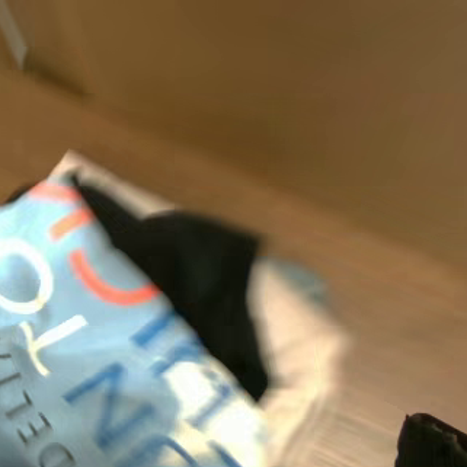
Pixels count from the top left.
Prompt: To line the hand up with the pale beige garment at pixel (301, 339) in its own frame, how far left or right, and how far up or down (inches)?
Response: 3 right; 5 down

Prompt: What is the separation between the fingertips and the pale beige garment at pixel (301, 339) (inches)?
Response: 10

